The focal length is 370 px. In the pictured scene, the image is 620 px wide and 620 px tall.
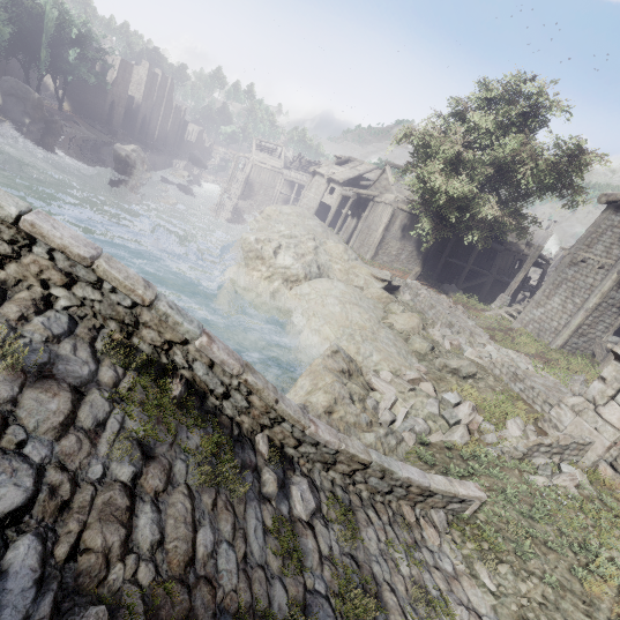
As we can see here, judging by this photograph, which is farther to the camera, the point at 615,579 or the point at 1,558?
the point at 615,579

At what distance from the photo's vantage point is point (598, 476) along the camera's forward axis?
8.99 metres

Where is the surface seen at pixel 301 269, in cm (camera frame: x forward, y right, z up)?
(1783, -44, 195)

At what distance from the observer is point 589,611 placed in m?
6.17

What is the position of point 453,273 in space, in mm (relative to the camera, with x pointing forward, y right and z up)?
(34058, 12752, 3323)

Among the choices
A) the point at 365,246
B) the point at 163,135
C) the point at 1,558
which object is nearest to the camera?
the point at 1,558

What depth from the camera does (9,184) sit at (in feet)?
62.4

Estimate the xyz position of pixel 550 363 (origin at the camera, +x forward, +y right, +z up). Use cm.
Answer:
(1644, 1024, -228)

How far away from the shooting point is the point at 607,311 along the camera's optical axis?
18093mm

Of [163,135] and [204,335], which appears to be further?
[163,135]

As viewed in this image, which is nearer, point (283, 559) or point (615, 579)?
point (283, 559)

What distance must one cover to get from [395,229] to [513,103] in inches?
459

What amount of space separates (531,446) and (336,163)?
142ft

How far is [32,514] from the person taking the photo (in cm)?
227

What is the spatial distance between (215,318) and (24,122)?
31.8 meters

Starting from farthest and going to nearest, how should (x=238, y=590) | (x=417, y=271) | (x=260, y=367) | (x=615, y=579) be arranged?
(x=417, y=271)
(x=260, y=367)
(x=615, y=579)
(x=238, y=590)

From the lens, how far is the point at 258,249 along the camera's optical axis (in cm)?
1741

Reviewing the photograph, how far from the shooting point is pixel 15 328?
10.5ft

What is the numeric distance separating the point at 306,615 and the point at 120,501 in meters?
2.31

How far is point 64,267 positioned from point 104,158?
47866 millimetres

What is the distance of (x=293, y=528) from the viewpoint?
4.52 meters

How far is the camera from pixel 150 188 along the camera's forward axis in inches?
1373

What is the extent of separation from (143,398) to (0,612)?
82.7 inches
